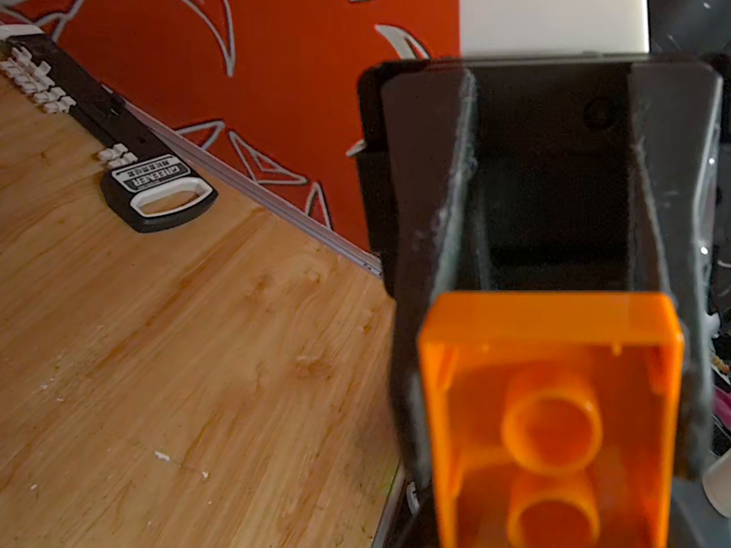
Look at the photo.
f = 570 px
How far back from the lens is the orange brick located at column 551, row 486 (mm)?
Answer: Its depth is about 75 mm.
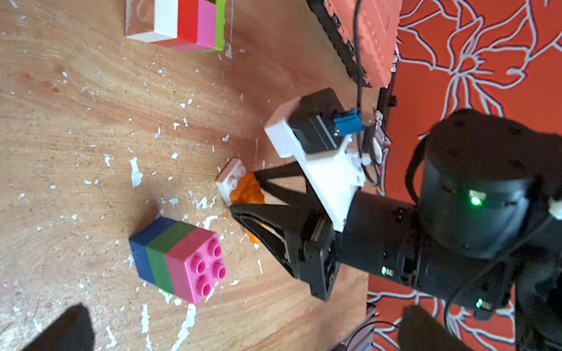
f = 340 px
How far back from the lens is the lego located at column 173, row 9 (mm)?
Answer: Its depth is about 208 mm.
